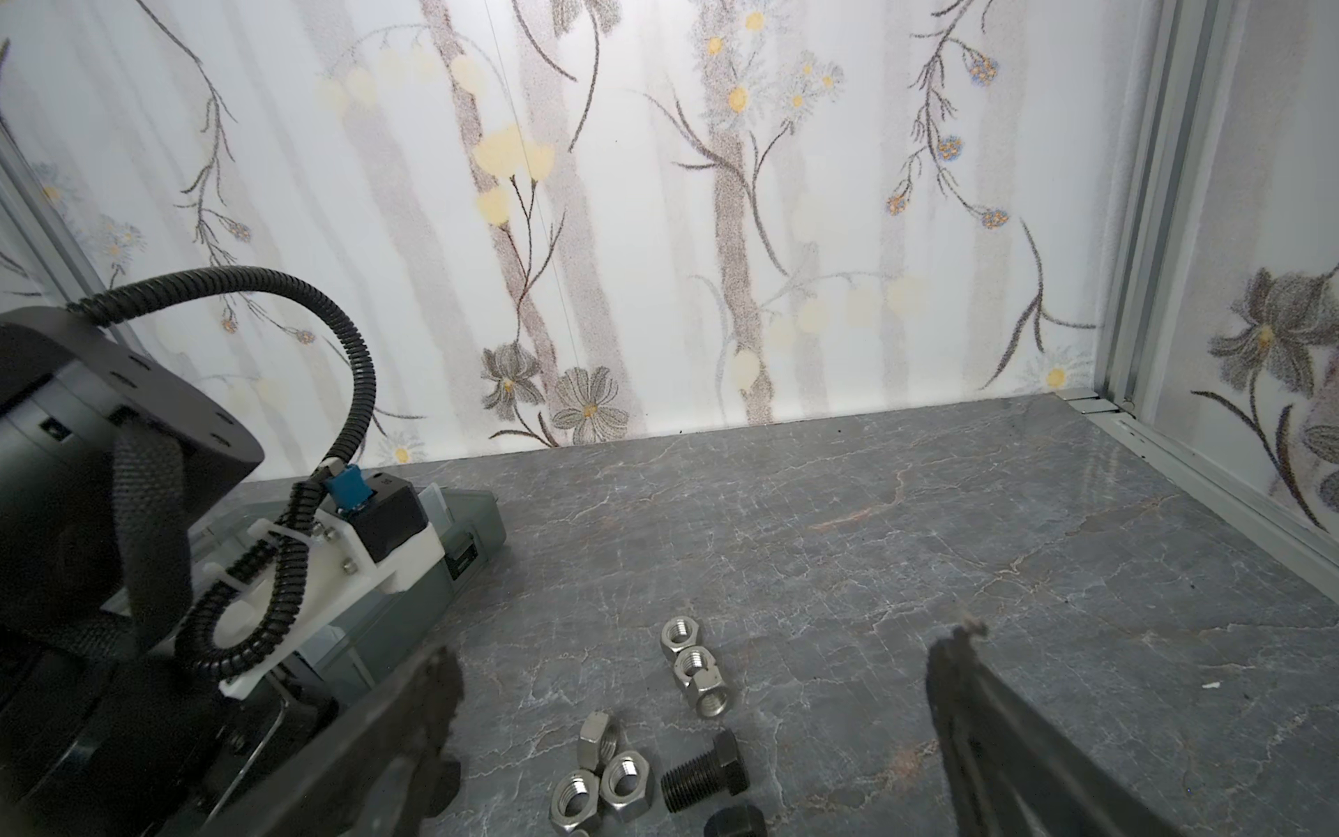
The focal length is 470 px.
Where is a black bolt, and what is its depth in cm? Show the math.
Position in the image: (713, 771)
Edges: (661, 784), (741, 759)
Size in pixels = sqrt((741 - 661)^2 + (784 - 759)^2) = 84 px
Real size: about 4.2 cm
Distance = focal length * real size / size in pixels = 470 * 4.2 / 84 = 23.5 cm
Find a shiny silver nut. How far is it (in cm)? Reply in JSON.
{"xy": [625, 786], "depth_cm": 24.7}
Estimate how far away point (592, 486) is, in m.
0.516
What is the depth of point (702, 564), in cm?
37.6
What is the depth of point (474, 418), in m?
0.626
